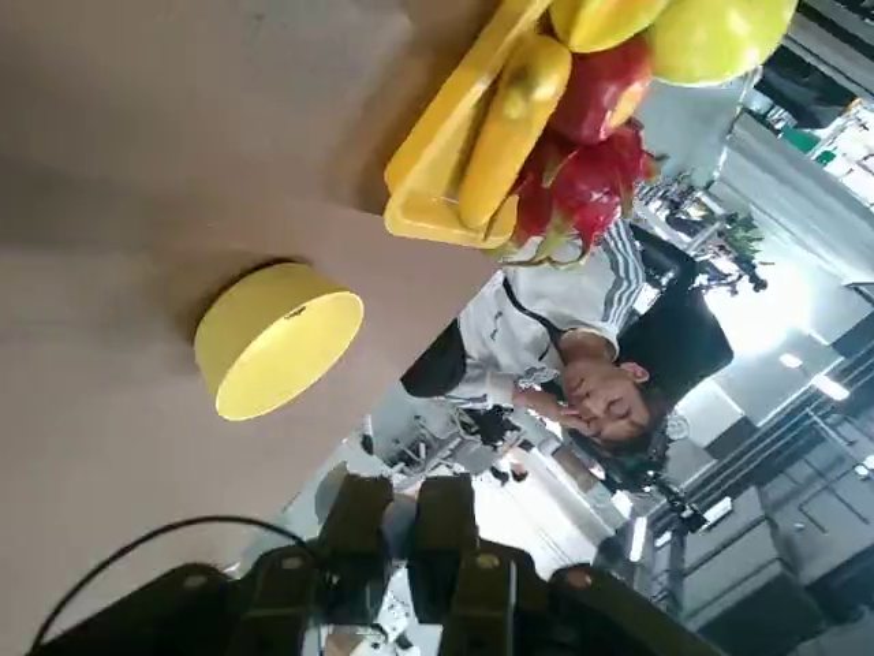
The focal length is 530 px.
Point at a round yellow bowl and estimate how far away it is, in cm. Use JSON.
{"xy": [243, 335], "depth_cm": 30.4}
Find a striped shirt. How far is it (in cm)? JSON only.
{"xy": [590, 297], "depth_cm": 108.4}
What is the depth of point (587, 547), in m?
6.381
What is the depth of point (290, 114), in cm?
26.1
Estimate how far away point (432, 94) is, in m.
0.330
